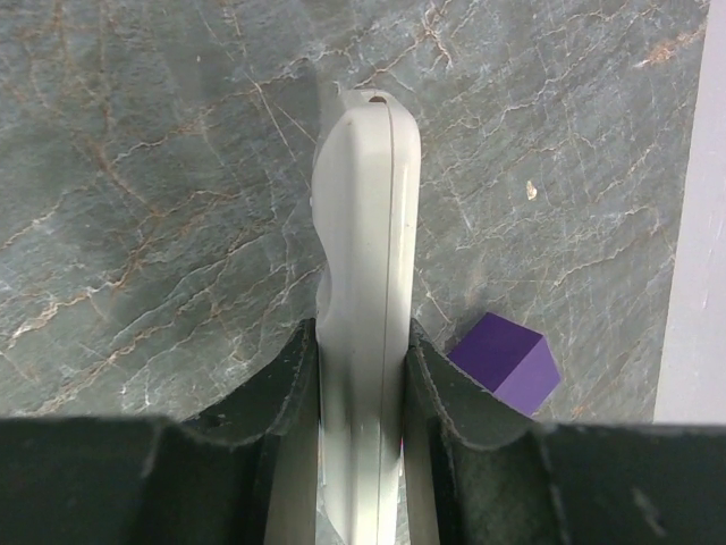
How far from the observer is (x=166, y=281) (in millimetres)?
146

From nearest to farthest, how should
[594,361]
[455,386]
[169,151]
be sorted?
1. [455,386]
2. [169,151]
3. [594,361]

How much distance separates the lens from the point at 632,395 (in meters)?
0.342

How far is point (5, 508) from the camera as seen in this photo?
31 mm

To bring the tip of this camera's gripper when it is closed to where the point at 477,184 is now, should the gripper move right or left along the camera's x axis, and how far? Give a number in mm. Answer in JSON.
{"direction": "right", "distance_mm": 48}

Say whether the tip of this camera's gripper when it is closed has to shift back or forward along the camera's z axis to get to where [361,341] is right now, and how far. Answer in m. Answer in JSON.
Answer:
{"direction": "back", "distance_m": 0.041}

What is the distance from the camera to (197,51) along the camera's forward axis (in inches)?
5.29

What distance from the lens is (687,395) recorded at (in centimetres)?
37.7

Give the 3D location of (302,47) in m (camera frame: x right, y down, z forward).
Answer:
(-0.018, -0.069, 0.150)

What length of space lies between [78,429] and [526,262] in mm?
227

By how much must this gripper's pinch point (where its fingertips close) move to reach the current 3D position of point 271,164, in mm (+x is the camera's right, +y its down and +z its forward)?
(-29, -51, 5)

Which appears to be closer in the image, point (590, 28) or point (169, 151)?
point (169, 151)

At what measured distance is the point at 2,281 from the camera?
0.405 ft

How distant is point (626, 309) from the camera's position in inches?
12.03

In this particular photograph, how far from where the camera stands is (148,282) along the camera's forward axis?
0.143m

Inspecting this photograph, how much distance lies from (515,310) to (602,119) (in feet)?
0.343

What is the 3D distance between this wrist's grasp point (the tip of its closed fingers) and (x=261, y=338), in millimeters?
40

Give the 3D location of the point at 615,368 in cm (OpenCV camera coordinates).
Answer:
(16.5, 6.3, 31.7)

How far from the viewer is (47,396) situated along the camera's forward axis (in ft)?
0.446

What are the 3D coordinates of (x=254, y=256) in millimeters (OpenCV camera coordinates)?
(-35, -5, 159)

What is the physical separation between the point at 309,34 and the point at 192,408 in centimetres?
12.4

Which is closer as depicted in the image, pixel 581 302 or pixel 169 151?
pixel 169 151

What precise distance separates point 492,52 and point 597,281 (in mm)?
150

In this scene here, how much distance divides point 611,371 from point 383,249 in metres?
0.275

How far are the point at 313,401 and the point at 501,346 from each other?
0.128m

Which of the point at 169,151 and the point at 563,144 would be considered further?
the point at 563,144

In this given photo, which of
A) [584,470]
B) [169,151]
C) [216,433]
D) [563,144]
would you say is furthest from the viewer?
[563,144]
